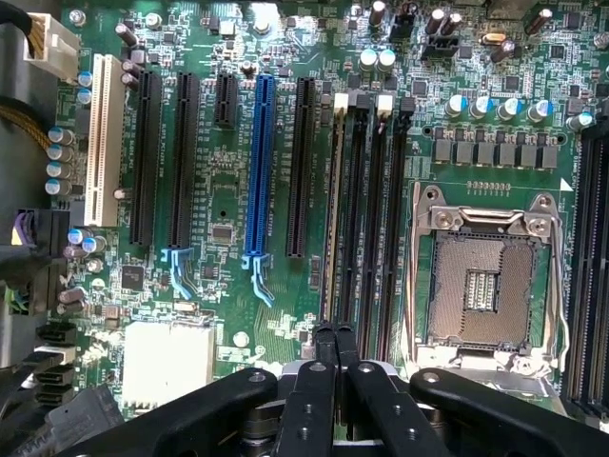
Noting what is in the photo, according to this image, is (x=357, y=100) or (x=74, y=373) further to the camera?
(x=74, y=373)

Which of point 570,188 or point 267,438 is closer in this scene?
point 267,438

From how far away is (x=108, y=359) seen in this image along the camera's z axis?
20.4 centimetres

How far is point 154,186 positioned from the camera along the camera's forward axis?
0.199 meters

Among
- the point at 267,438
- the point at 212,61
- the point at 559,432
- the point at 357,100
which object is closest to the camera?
the point at 559,432

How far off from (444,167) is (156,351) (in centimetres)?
17.6

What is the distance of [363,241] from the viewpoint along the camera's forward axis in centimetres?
19.2

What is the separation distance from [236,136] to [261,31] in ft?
0.184

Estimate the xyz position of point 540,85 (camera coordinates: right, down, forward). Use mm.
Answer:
(120, -75, 187)

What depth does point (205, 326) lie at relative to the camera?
199mm

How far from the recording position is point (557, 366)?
0.612 ft

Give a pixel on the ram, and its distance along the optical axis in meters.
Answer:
(334, 208), 0.192 meters

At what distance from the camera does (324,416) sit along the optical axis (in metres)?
0.082

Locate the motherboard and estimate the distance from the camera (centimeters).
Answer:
(228, 199), 19.8 centimeters

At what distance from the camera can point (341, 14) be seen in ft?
0.633

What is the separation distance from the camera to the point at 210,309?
200mm

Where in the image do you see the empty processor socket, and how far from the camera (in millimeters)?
[481, 286], 189 millimeters

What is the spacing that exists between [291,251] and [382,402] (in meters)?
0.106

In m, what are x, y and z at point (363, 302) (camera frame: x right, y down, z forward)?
(0.031, 0.035, 0.192)

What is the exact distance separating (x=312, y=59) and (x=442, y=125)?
0.075 metres
